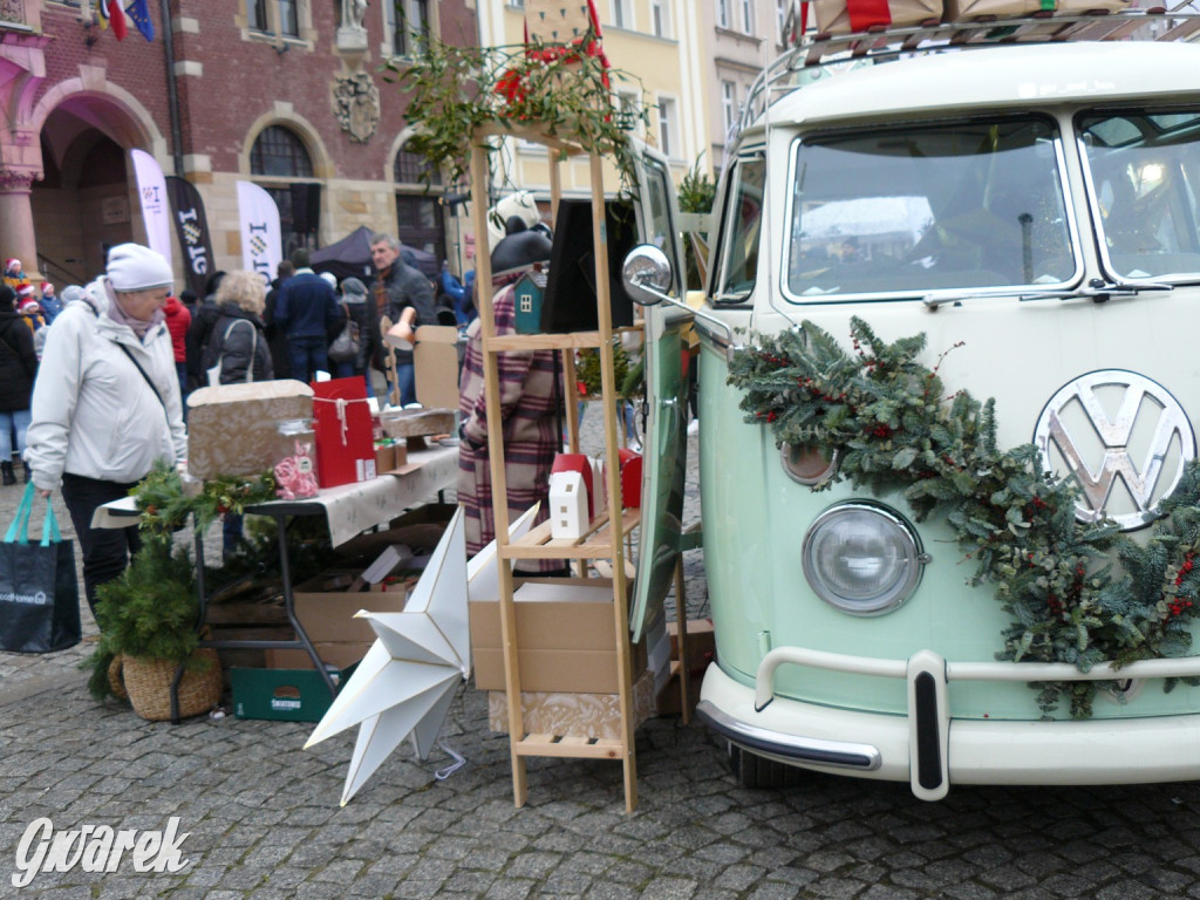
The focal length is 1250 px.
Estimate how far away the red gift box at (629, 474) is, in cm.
441.0
